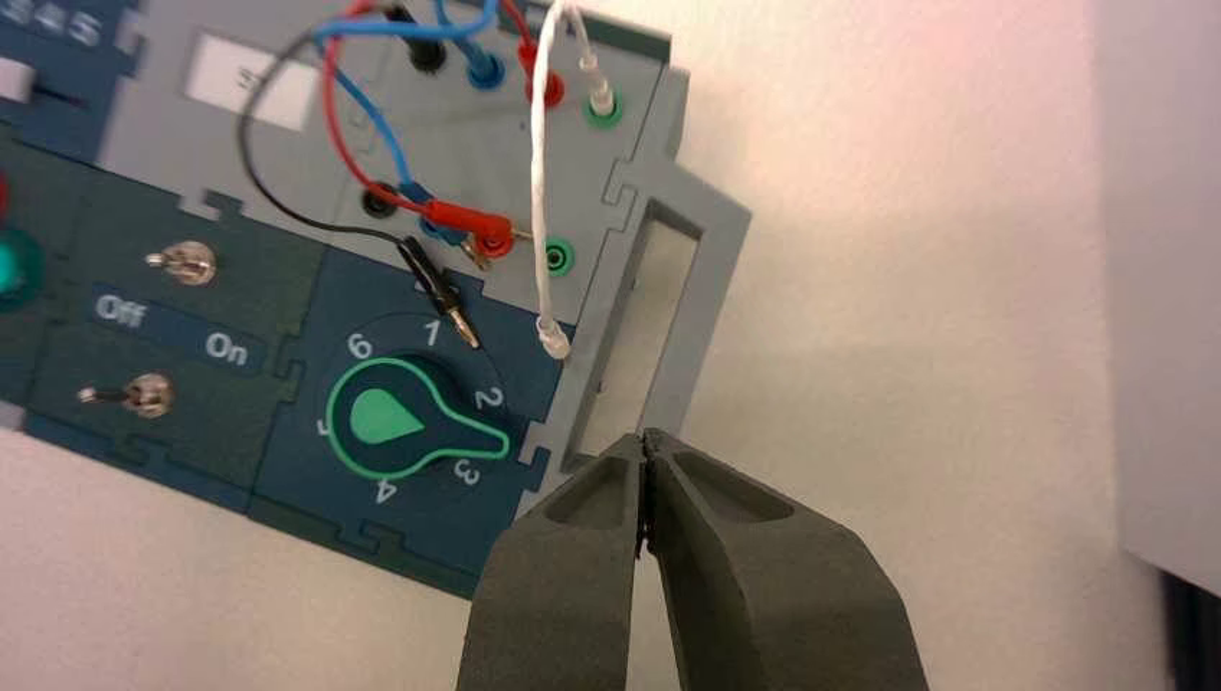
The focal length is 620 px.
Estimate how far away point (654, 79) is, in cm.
22.0
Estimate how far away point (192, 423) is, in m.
0.23
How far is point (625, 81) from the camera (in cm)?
22.1
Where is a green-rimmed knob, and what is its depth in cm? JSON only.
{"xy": [401, 423], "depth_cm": 20.7}
